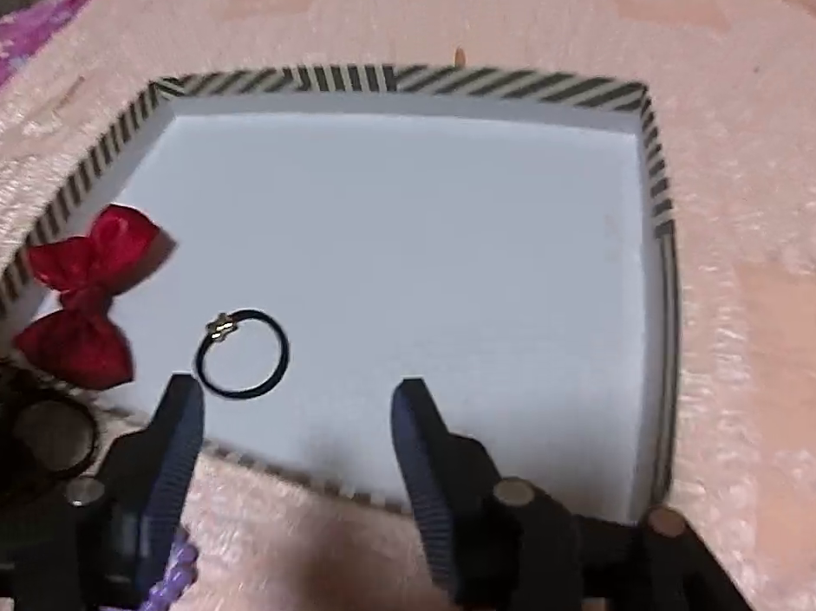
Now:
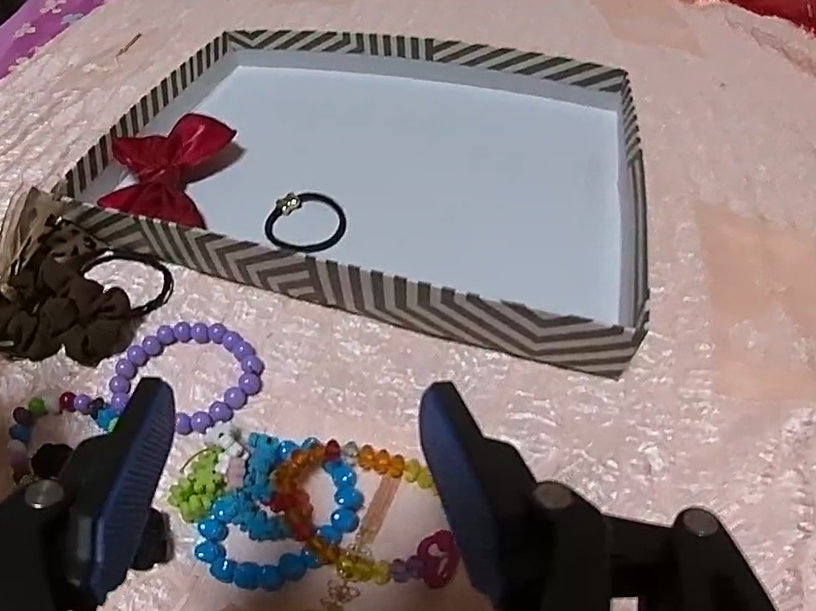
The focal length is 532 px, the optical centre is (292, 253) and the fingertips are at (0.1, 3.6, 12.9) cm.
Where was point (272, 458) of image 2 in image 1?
out of view
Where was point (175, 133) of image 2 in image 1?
[93, 236]
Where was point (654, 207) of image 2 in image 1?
[688, 281]
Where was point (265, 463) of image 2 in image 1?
out of view
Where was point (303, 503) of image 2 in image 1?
out of view
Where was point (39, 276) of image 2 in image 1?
out of view
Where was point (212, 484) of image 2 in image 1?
out of view
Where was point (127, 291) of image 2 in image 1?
[50, 455]
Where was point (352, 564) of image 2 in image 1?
out of view
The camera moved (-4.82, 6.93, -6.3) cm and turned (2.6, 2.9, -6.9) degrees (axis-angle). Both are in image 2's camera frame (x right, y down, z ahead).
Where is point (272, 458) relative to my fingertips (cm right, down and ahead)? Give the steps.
In image 1: out of view, so can't triangulate
Depth: about 19.5 cm
Right of the camera: about -0.7 cm
Down from the camera: about 7.9 cm
Offset = (right, down, depth) - fingertips = (-0.7, 7.9, 19.5) - (0.1, 3.6, 12.9) = (-0.8, 4.3, 6.6) cm
Between the fingers? no
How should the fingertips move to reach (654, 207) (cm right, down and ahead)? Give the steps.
In image 1: (688, 281)
Lens distortion: too large to triangulate
Depth: about 26.1 cm
Right of the camera: about 21.5 cm
Down from the camera: about -2.7 cm
Offset = (right, down, depth) - fingertips = (21.5, -2.7, 26.1) - (0.1, 3.6, 12.9) = (21.4, -6.3, 13.2) cm
Between the fingers? no
